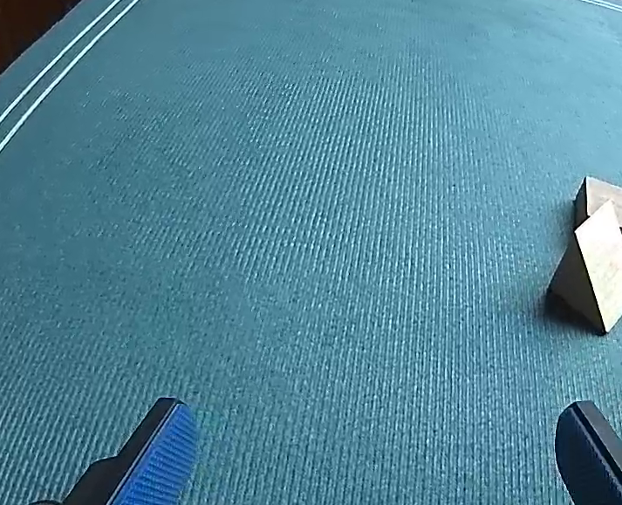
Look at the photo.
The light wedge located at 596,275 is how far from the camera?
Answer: 6.3 inches
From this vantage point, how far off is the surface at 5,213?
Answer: 7.5 inches
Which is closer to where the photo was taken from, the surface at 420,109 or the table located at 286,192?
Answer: the table located at 286,192
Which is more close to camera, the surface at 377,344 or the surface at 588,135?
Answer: the surface at 377,344
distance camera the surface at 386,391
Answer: 5.8 inches
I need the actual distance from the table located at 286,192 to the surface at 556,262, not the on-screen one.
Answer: 4.2 inches
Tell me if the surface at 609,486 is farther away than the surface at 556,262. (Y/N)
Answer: N
